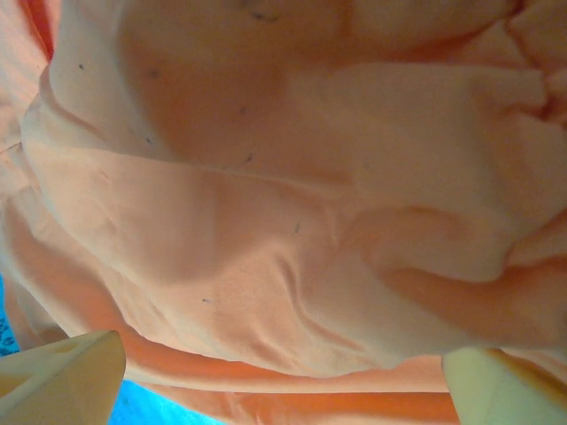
**Question:** Report the depth value at point <45, 351>.
A: 7.7 centimetres
B: 4.6 centimetres
**Answer:** A

**Question:** Tell me the distance from the viewpoint to point <190, 82>.
A: 15.3 centimetres
B: 5.5 centimetres
C: 25.4 centimetres
D: 9.2 centimetres
**Answer:** D

**Question:** how far is it point <400, 31> to point <234, 216>
A: 4.4 centimetres
B: 6.1 centimetres
C: 12.0 centimetres
D: 8.6 centimetres
**Answer:** B

**Question:** How far into the scene is point <234, 216>, counting from the camera?
A: 9.9 centimetres
B: 14.0 centimetres
**Answer:** A

**Question:** Which has the larger depth value, point <471, 288> or point <229, 265>?
A: point <229, 265>
B: point <471, 288>
**Answer:** A

**Question:** What's the camera depth reading for point <400, 31>?
A: 11.2 centimetres
B: 7.5 centimetres
**Answer:** B

**Question:** Point <25, 382> — depth?
A: 6.6 centimetres
B: 11.6 centimetres
C: 20.7 centimetres
D: 36.7 centimetres
**Answer:** A

**Question:** What distance is there between point <229, 265> and point <45, 351>?
A: 2.5 centimetres
B: 4.9 centimetres
C: 9.4 centimetres
**Answer:** B

